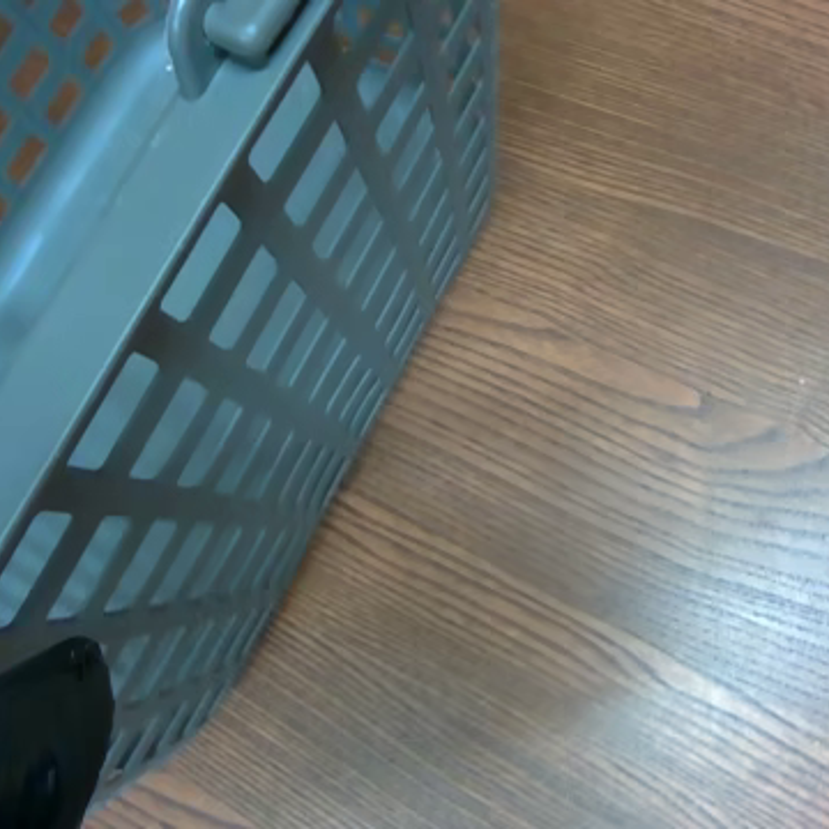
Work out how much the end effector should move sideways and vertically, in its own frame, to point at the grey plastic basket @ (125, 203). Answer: The sideways and vertical offset from the gripper's axis to the grey plastic basket @ (125, 203) is 2.5 inches to the left and 1.9 inches up.
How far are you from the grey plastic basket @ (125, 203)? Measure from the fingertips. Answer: The grey plastic basket @ (125, 203) is located 4.0 inches from the end effector's fingertips.
